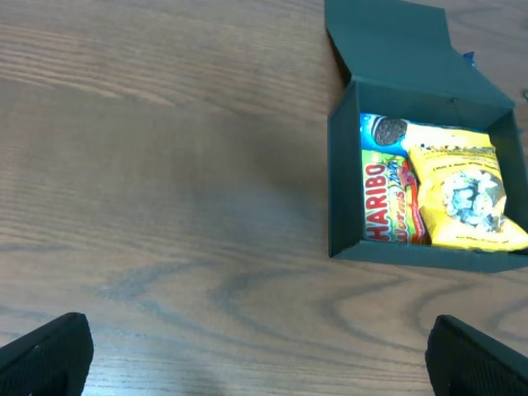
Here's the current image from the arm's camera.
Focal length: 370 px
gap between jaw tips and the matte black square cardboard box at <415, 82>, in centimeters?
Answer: Roughly 41.3 cm
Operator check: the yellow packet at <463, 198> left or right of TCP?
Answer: Right
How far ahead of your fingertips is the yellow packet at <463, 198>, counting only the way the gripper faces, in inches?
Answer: Roughly 11.0 in
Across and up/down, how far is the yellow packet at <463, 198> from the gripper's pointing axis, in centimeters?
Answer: 21.9 cm right and 9.3 cm down
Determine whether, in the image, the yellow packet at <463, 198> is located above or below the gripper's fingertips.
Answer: Above
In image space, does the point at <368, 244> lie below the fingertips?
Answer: No
